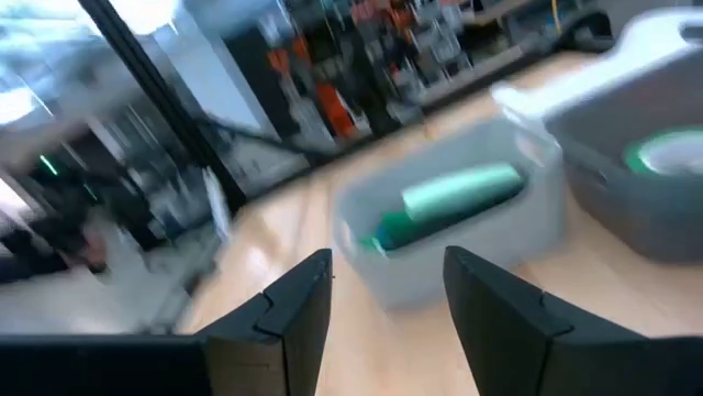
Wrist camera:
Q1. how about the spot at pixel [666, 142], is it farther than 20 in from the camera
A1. no

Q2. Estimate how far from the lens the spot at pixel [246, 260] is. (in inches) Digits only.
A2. 21.7

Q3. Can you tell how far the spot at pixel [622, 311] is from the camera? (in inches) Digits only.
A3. 8.7

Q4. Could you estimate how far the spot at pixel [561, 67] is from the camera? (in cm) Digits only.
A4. 60.6

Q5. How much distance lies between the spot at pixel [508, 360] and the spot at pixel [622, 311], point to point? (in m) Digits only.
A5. 0.209

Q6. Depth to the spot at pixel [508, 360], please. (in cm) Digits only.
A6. 7.0

